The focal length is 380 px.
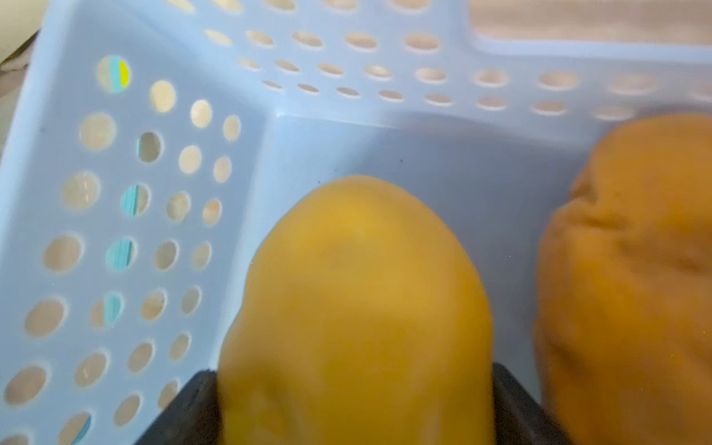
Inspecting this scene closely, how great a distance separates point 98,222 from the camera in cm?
9.8

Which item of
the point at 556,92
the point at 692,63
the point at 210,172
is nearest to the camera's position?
the point at 692,63

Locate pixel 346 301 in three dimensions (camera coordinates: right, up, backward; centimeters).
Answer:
(-0.2, -1.4, -7.6)

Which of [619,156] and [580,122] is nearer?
[619,156]

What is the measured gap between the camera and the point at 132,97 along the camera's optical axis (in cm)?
9.8

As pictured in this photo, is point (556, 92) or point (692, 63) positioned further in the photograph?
point (556, 92)

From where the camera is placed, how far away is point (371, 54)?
0.302ft

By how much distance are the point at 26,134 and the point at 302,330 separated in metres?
0.072

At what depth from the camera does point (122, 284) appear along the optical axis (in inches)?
4.26

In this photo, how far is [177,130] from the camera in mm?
112

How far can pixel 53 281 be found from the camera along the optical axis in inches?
3.63

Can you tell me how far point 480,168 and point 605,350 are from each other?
6.4 centimetres

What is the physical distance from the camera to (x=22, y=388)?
93 mm

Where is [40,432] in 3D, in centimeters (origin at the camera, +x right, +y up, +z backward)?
(-7.6, -4.7, -9.8)

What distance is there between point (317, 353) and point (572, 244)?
54 millimetres

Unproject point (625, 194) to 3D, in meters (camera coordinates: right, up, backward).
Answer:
(0.051, 0.005, -0.073)

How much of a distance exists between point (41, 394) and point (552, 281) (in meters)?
0.120

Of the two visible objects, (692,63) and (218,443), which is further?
(218,443)

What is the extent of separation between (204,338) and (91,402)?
0.125 ft

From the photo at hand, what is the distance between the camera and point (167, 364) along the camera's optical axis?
130mm

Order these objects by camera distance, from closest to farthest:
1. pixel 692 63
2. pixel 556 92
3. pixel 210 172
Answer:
pixel 692 63 → pixel 556 92 → pixel 210 172

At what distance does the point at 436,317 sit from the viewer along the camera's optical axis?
76 mm

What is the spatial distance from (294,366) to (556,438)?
0.050 m
